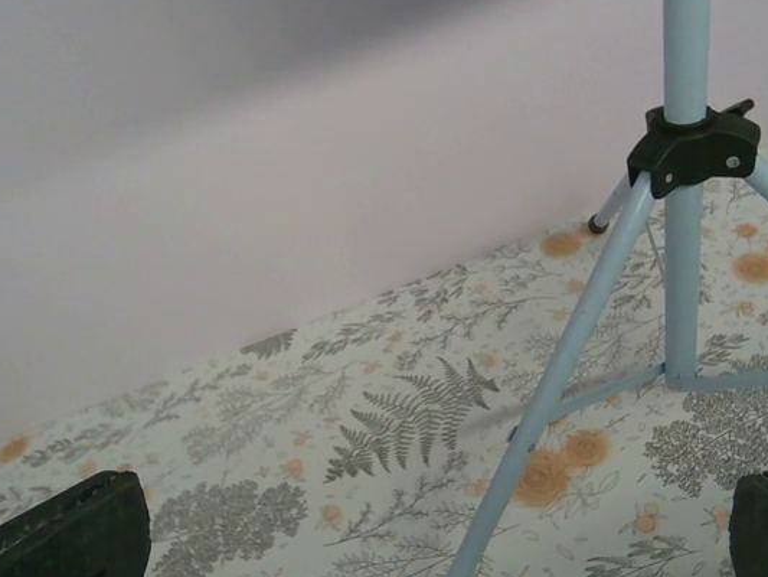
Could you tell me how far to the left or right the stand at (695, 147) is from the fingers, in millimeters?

Right: 121 mm.

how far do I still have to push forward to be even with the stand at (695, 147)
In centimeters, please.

22.2 cm.

